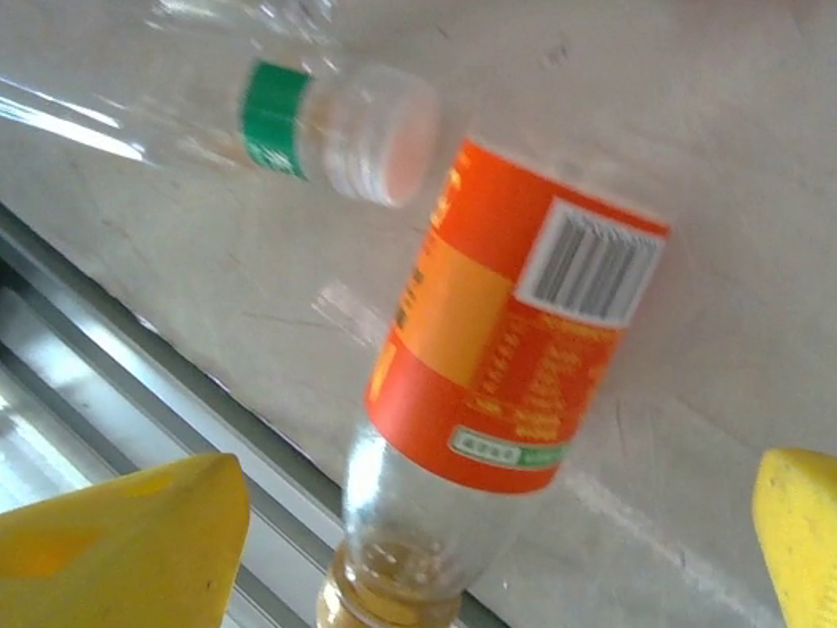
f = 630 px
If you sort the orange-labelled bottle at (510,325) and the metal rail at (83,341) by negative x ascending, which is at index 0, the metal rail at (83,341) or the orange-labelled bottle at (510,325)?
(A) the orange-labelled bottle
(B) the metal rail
(A)
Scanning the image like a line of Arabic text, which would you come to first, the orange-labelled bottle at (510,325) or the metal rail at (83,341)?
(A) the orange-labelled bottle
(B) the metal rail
(A)
